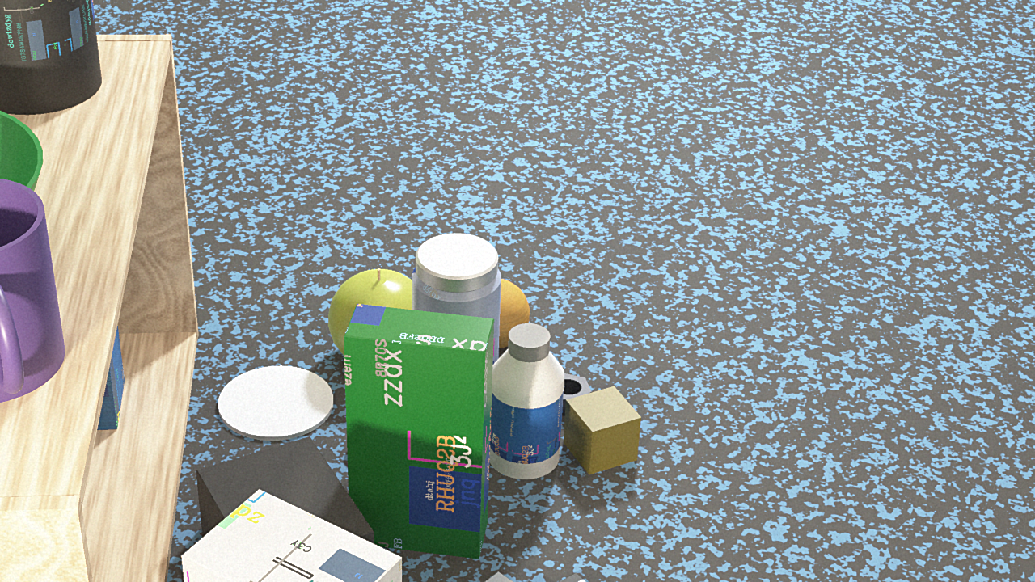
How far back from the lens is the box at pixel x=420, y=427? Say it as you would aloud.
one hundred ten centimetres
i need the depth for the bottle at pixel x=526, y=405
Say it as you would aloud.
one hundred nineteen centimetres
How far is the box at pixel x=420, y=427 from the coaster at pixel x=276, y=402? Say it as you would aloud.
twenty-three centimetres
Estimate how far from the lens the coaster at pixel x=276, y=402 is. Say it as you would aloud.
one hundred twenty-nine centimetres
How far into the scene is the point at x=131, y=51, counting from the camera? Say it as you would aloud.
one hundred nineteen centimetres
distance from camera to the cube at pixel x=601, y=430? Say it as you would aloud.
one hundred twenty-two centimetres
